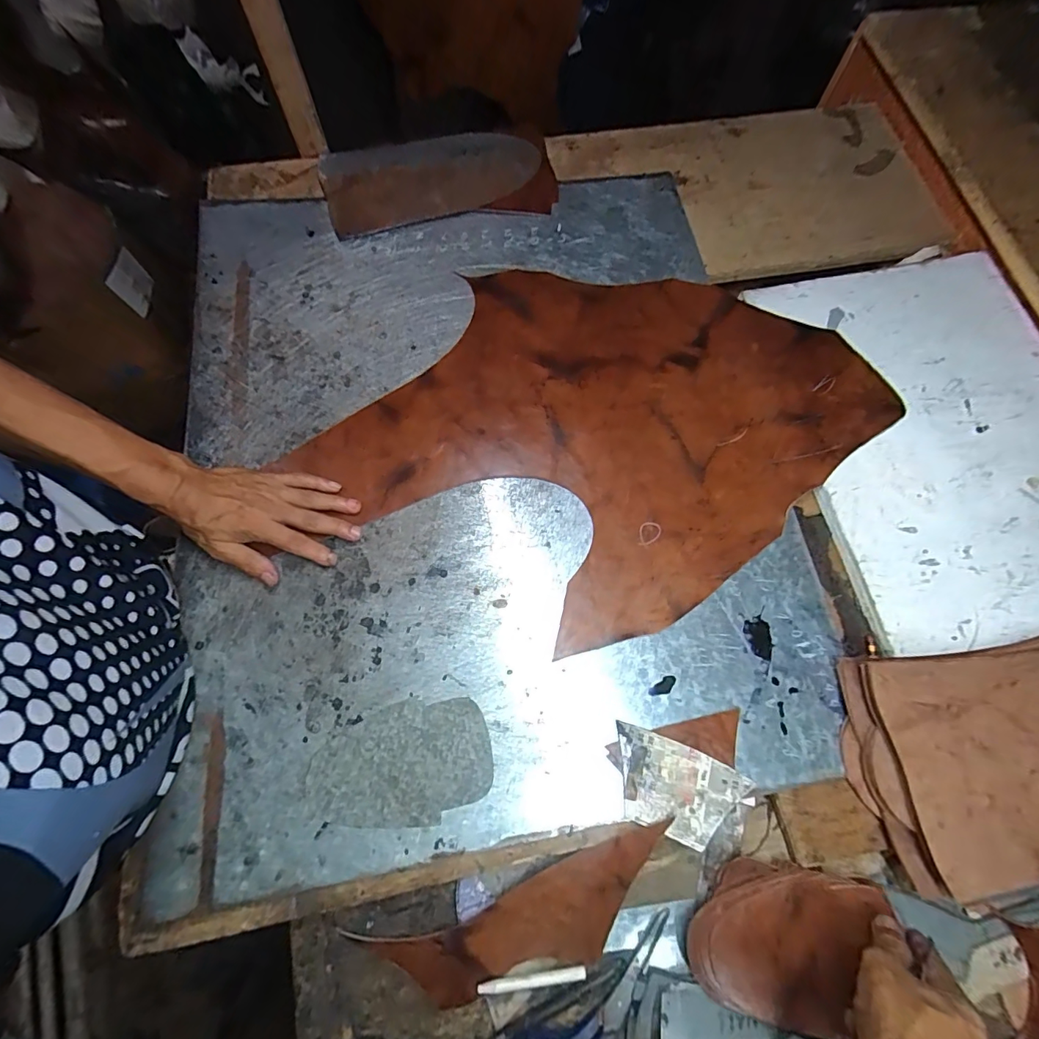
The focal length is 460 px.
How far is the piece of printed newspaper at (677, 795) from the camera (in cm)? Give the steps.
Endpoints: (616, 725), (754, 788)
Actual size ≈ 13.3 cm
Apparent size = √((754 - 616)² + (788 - 725)²) = 152 px
Distance from the camera = focal length × actual size / apparent size = 460 × 13.3 / 152 = 40.2 cm
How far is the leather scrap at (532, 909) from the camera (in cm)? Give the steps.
Endpoints: (350, 939), (668, 820)
Actual size ≈ 27.9 cm
Apparent size = √((668 - 350)² + (939 - 820)²) = 340 px
Distance from the camera = focal length × actual size / apparent size = 460 × 27.9 / 340 = 37.7 cm
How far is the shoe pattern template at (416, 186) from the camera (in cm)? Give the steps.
Endpoints: (325, 199), (543, 153)
Actual size ≈ 30.0 cm
Apparent size = √((543 - 325)² + (199 - 153)²) = 223 px
Distance from the camera = focal length × actual size / apparent size = 460 × 30.0 / 223 = 61.9 cm
